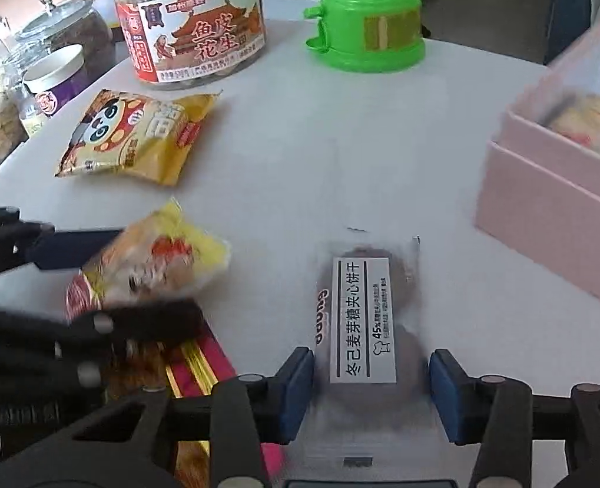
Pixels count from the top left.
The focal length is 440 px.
closer to viewer the spot at (597, 368) vs the spot at (287, 210) = The spot at (597, 368)
closer to viewer the spot at (60, 391) vs the spot at (18, 204) = The spot at (60, 391)
closer to viewer the spot at (386, 35) vs the spot at (515, 5) = The spot at (386, 35)
the spot at (90, 310) distance to camera = 13.7 centimetres
